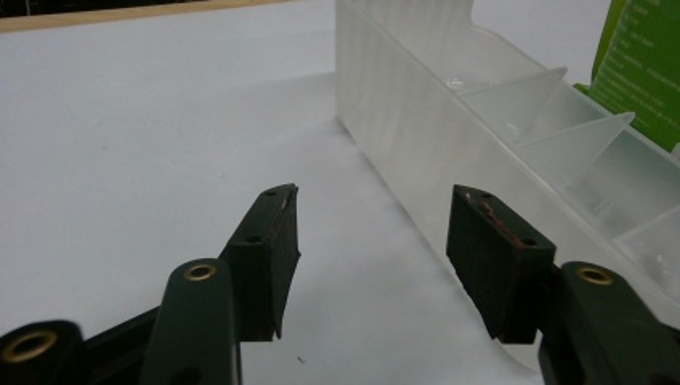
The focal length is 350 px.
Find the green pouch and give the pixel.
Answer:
(642, 64)

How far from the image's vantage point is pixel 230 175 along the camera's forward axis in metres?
0.22

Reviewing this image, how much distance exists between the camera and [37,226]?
0.19m

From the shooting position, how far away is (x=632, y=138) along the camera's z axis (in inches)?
7.97

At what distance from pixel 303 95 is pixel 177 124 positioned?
98 millimetres

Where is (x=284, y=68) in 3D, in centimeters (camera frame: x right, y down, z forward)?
(-4.9, -10.9, 30.5)

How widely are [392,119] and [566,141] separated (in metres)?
0.10

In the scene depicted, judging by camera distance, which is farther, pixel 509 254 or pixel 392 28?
pixel 392 28

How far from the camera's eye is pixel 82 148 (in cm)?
22.4

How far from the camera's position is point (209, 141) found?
0.24 metres

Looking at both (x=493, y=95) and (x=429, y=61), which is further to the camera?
(x=429, y=61)

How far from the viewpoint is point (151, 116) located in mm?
249

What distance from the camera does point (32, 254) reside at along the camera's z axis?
17.6 cm

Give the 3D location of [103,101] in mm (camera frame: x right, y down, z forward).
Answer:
(-174, -67, 254)

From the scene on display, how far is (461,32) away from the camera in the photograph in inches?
10.86

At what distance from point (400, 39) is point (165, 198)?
0.20 meters

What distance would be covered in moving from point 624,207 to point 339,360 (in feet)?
0.64

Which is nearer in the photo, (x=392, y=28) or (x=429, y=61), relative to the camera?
(x=392, y=28)
